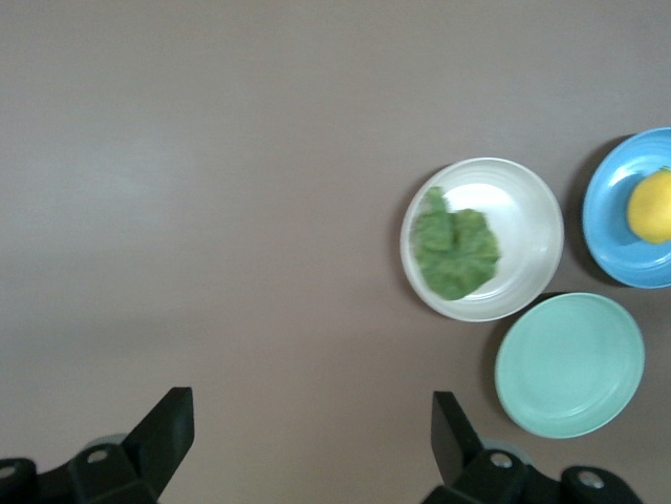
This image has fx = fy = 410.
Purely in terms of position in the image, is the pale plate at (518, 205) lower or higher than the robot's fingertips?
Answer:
higher
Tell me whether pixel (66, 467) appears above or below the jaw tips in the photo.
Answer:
below
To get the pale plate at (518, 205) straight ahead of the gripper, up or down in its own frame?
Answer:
up
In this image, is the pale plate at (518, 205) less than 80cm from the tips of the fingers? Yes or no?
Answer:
yes
